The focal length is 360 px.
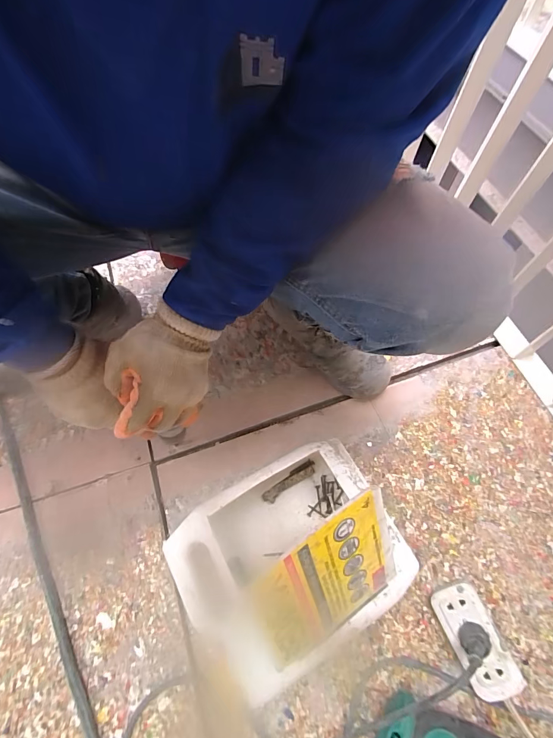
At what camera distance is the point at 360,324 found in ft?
0.987

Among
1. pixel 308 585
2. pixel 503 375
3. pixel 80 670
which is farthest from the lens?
pixel 503 375

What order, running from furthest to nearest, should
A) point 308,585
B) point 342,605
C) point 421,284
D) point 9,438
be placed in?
point 9,438 > point 342,605 > point 308,585 > point 421,284

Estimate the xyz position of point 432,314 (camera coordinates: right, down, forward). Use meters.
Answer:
(0.111, -0.039, 0.254)

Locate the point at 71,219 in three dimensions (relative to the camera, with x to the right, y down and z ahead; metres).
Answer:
(-0.202, -0.147, 0.353)

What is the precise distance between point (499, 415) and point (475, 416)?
0.129 ft

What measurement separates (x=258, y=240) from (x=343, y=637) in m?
0.411

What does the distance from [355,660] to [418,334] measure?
431mm

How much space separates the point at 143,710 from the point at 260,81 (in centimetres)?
61.7

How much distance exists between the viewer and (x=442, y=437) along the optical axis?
0.580 m

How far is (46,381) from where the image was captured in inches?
13.57

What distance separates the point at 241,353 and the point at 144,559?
0.346 meters

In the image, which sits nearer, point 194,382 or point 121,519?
point 194,382

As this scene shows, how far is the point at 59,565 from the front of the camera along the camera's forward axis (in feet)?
1.567

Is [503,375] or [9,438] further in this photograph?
[503,375]

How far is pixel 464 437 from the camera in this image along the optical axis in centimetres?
58.1

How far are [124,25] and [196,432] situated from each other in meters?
0.478

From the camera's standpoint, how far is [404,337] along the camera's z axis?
0.278 metres

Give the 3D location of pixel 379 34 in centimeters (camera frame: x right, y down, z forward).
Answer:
(4.8, -15.6, 16.7)

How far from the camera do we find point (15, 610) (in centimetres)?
45.4

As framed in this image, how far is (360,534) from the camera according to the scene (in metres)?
0.344

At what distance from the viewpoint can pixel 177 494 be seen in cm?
52.7
